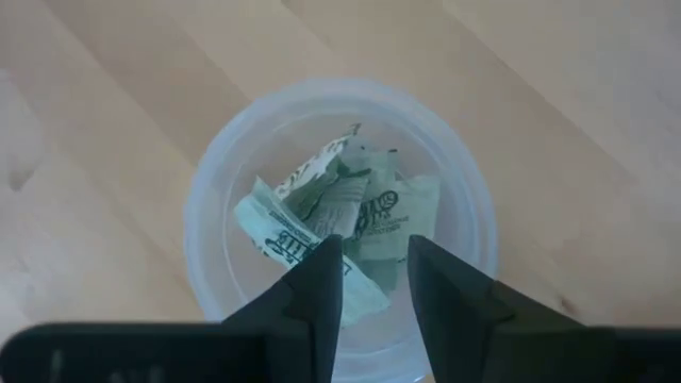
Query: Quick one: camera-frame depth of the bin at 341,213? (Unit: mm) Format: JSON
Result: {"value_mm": 125}
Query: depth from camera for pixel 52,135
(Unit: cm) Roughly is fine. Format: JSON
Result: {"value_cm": 20}
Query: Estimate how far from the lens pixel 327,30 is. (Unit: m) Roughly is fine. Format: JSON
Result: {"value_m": 0.16}
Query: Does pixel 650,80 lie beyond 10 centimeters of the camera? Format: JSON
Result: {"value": true}
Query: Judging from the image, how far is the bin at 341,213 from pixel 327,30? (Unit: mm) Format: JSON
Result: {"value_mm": 94}
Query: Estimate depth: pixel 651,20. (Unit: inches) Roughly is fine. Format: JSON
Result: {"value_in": 5}
